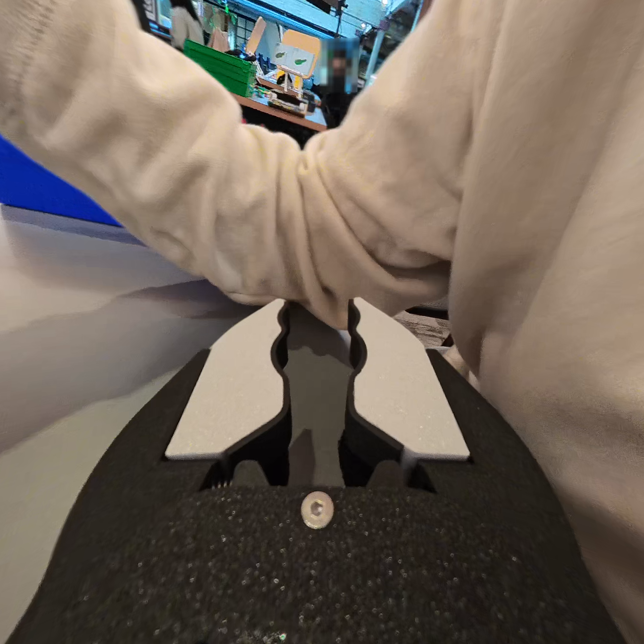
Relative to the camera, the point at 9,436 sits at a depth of 14.4cm.
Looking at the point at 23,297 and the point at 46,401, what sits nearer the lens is the point at 46,401.
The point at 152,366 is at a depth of 19.6cm.
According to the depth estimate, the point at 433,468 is 5.9cm from the camera.
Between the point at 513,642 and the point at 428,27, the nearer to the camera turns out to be the point at 513,642.
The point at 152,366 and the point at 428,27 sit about 27.9cm from each other.
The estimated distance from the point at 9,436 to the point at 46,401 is 2.2cm.
